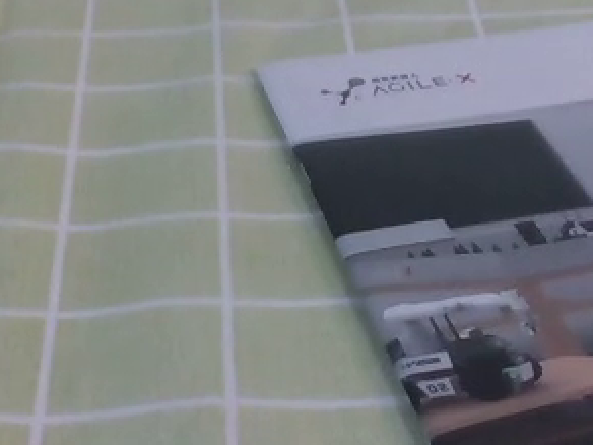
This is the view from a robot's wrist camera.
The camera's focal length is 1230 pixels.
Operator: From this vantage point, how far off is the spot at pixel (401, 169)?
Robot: 381 mm
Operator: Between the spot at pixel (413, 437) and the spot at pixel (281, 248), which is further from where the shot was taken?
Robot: The spot at pixel (281, 248)
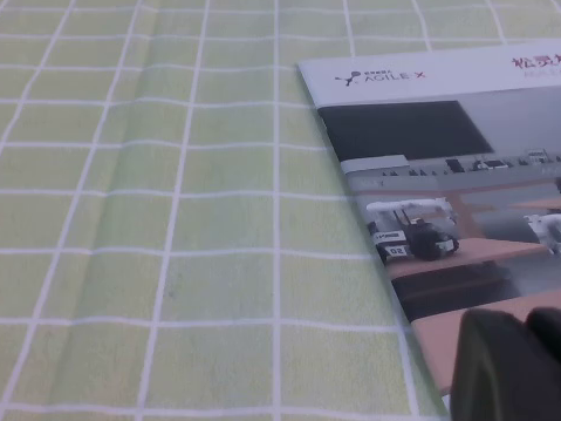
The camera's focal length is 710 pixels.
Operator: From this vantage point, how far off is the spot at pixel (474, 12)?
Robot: 488 mm
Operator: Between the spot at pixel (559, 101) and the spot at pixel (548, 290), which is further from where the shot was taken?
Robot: The spot at pixel (559, 101)
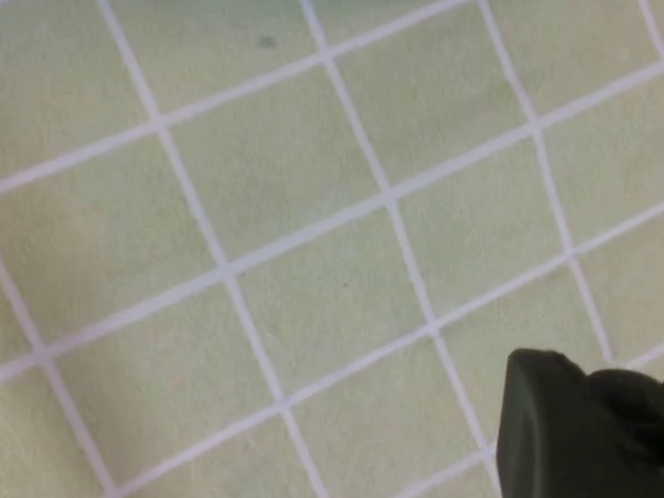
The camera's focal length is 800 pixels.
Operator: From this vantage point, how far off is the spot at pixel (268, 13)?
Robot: 203 mm
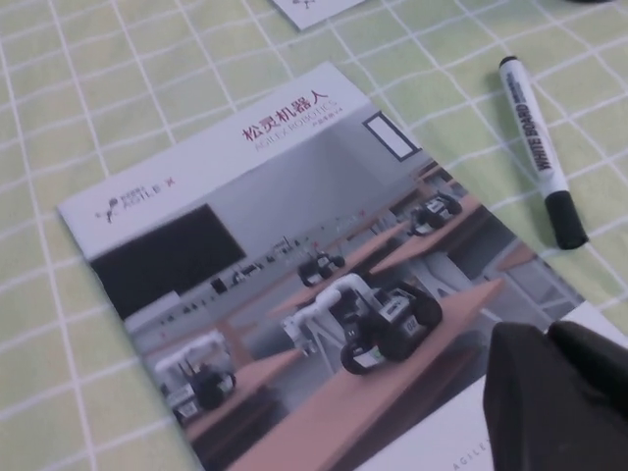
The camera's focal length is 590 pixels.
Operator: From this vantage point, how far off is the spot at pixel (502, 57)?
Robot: 416 mm
